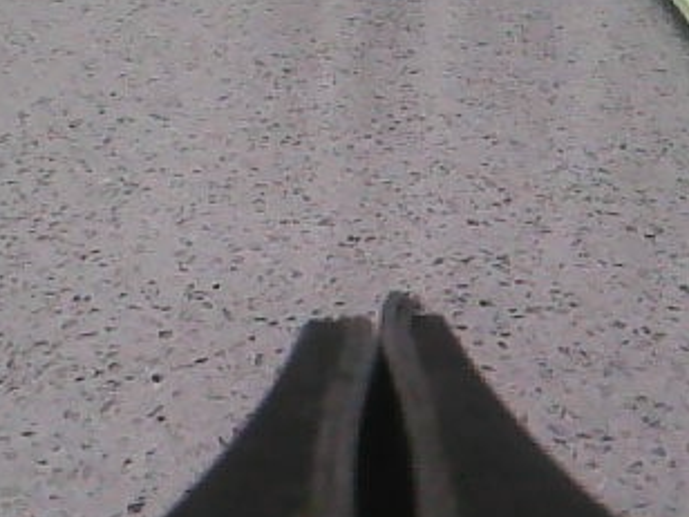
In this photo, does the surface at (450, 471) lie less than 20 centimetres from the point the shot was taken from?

yep

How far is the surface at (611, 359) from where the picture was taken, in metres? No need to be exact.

0.24 metres

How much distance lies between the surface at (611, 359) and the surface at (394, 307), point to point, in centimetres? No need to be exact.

5 centimetres

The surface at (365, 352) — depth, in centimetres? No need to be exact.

11 centimetres

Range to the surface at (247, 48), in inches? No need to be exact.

14 inches

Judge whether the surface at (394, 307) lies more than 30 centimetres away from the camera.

nope

